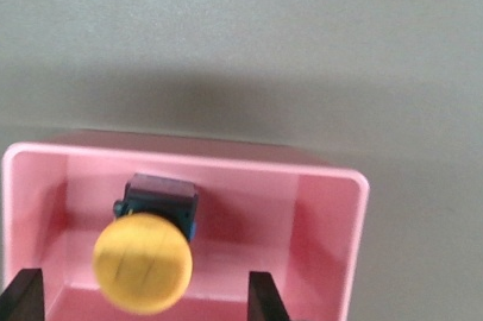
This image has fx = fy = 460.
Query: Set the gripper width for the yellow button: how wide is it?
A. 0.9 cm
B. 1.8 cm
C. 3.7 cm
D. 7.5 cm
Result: C.
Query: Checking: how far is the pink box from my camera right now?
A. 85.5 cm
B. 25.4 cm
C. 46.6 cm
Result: B.
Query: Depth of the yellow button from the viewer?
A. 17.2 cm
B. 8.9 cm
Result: A.
